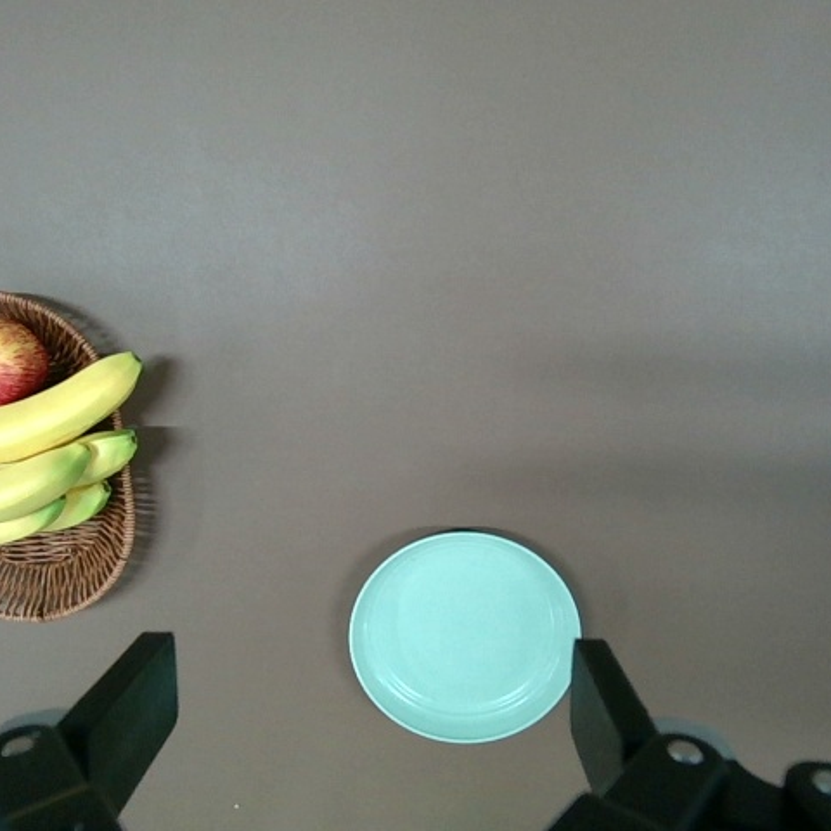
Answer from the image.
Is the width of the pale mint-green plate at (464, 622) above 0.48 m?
No

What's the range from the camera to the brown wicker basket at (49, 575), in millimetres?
Roughly 587 mm.

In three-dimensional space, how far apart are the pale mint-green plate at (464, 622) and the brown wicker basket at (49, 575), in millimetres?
They're about 369 mm apart.

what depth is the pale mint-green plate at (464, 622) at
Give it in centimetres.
Roughly 59.4 cm from the viewpoint.

